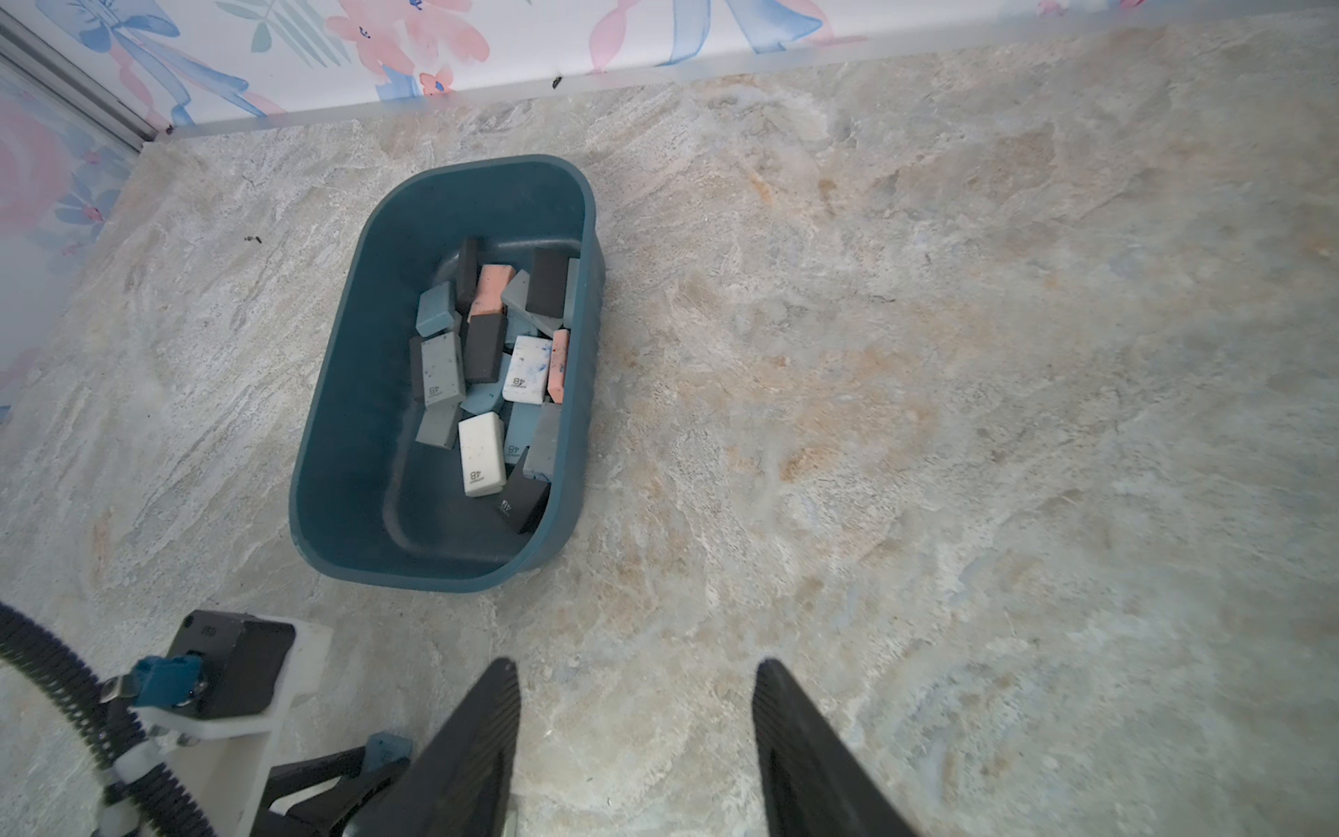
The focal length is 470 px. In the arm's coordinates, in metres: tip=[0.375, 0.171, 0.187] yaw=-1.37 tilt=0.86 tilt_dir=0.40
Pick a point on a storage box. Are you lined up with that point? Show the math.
Storage box: pixel (339, 406)
Spot straight below the gripper: (714, 643)
Gap right in the image: about -0.218 m
Gap up in the image: about 0.123 m
Image right, in the arm's axes = (cos(yaw), sin(yaw)) = (cos(-1.37), sin(-1.37)) = (0.199, -0.980)
Image up, in the arm's axes = (-sin(yaw), cos(yaw)) = (0.980, 0.199)
Move = gap right * image right + gap up * image up = -0.218 * (0.199, -0.980) + 0.123 * (0.980, 0.199) = (0.077, 0.238) m
Target = tip + move = (0.375, 0.171) + (0.077, 0.238) = (0.452, 0.409) m
Distance to move = sqrt(0.077^2 + 0.238^2) = 0.250 m
Lined up (within 0.02 m)? 0.250 >= 0.02, so no
